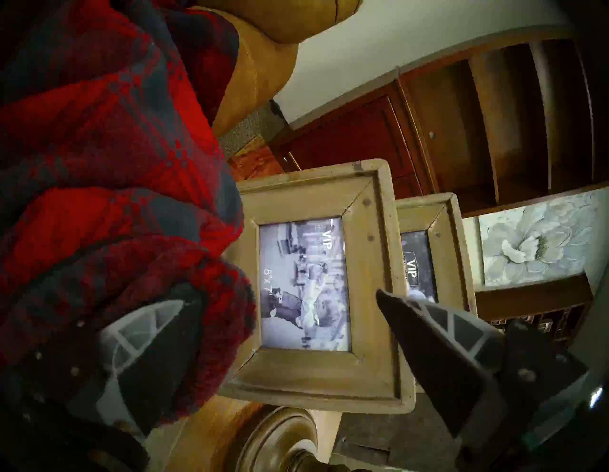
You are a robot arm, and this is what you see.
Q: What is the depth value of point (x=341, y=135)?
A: The camera is 45.6 inches from point (x=341, y=135).
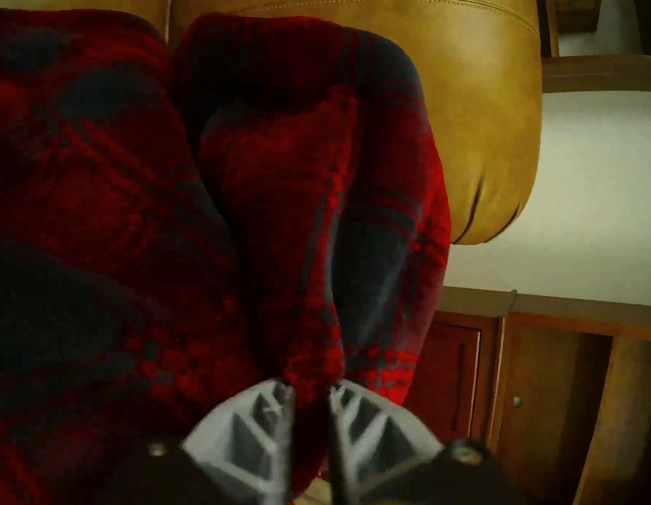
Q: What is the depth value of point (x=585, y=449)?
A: The camera is 41.9 inches from point (x=585, y=449).
